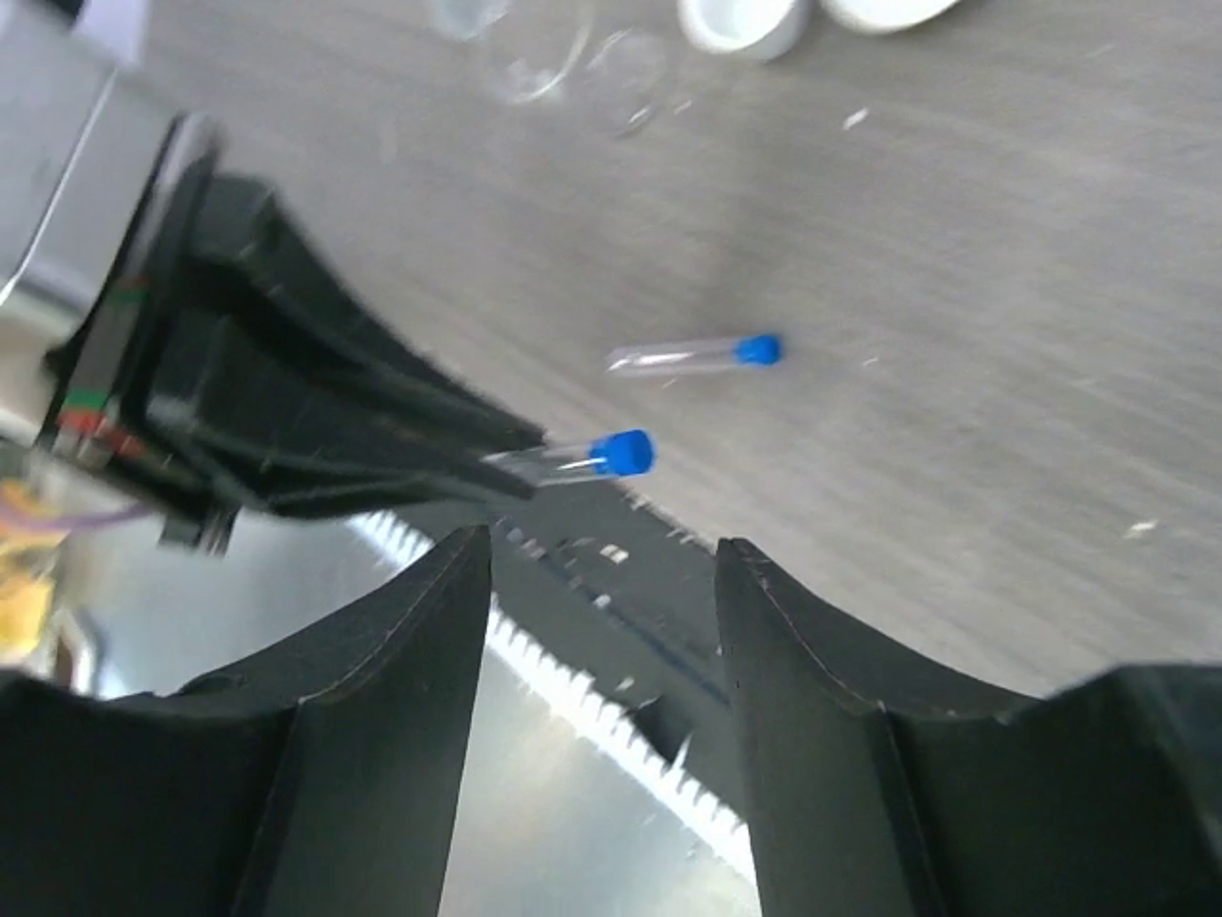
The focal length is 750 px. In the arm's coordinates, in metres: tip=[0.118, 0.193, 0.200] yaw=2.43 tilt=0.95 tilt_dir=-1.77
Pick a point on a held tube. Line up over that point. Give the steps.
Held tube: pixel (573, 455)
Spot straight below the gripper: (865, 470)
Gap right in the picture ≈ -0.048 m
Gap up in the picture ≈ 0.011 m
Picture right, in the arm's axes = (cos(yaw), sin(yaw)) = (cos(2.43), sin(2.43)) = (-0.757, 0.653)
Picture up, in the arm's axes = (-sin(yaw), cos(yaw)) = (-0.653, -0.757)
Move = gap right · picture right + gap up · picture up = -0.048 · (-0.757, 0.653) + 0.011 · (-0.653, -0.757) = (0.029, -0.040) m
Target = tip + move = (0.118, 0.193) + (0.029, -0.040) = (0.147, 0.153) m
Length of the move = √(0.029² + (-0.040)²) = 0.049 m
Lined up already (within 0.02 m)? 0.049 ≥ 0.02, so no
